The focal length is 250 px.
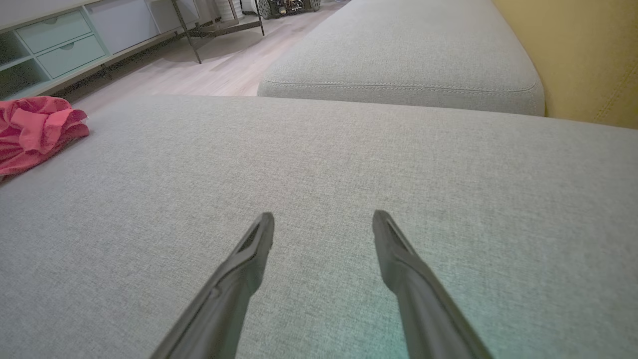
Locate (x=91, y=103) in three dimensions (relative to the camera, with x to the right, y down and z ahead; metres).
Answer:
(-1.513, -0.636, 1.569)

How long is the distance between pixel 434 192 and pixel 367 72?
1.176ft

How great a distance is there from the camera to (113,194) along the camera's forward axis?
22.8cm

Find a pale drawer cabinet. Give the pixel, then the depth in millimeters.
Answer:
[50,40], 1416 millimeters

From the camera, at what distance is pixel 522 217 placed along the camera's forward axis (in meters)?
0.16

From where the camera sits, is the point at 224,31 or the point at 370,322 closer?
the point at 370,322

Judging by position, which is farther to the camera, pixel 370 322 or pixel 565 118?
pixel 565 118

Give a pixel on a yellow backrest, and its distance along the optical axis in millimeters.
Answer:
[588, 50], 328 millimeters

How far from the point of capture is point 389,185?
7.44 inches

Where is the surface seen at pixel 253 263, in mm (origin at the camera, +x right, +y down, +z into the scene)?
(-22, 21, 82)

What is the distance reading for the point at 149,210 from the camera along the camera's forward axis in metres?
0.21

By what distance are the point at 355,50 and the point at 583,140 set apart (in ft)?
1.35

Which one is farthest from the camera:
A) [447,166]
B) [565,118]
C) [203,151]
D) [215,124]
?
[565,118]

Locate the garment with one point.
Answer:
(35, 130)

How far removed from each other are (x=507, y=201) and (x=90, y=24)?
99.18 inches

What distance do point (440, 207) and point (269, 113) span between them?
9.40 inches

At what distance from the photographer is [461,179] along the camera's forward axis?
0.609ft

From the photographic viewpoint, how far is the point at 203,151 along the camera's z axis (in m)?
0.26

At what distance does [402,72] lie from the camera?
0.43m

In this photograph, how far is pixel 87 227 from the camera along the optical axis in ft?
0.67
